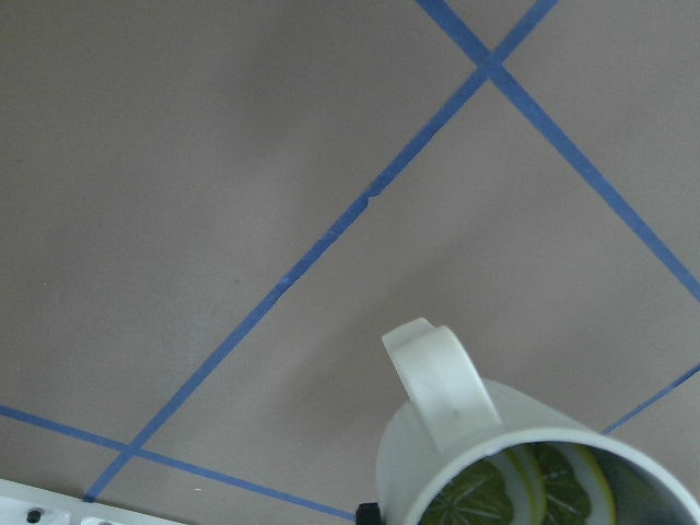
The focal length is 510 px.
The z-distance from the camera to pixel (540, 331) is 420 mm.
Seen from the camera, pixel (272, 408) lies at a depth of 415 mm.
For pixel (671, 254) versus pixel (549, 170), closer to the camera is pixel (549, 170).
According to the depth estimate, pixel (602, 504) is 147 mm from the camera.
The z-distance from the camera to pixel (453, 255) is 357 mm.
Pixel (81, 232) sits 299 mm from the camera.
